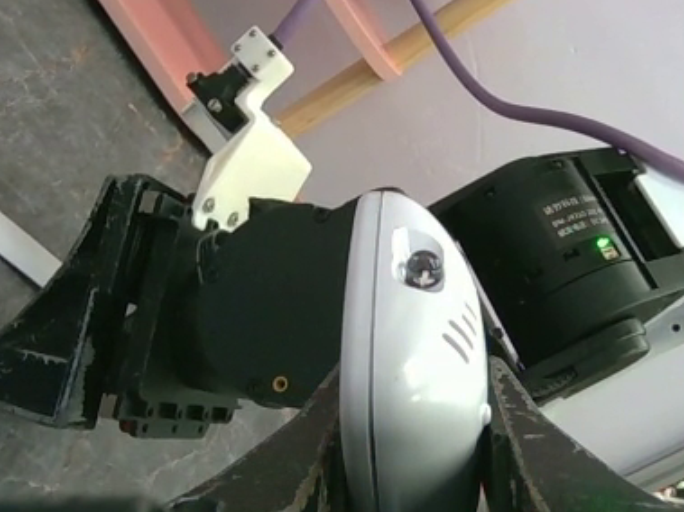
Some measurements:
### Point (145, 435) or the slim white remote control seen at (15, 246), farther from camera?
slim white remote control seen at (15, 246)

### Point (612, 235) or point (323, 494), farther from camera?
point (612, 235)

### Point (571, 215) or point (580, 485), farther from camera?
point (571, 215)

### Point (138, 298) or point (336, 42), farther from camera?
point (336, 42)

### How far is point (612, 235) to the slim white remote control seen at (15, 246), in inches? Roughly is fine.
12

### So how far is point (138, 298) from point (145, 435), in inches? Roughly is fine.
2

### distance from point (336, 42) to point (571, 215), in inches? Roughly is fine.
26

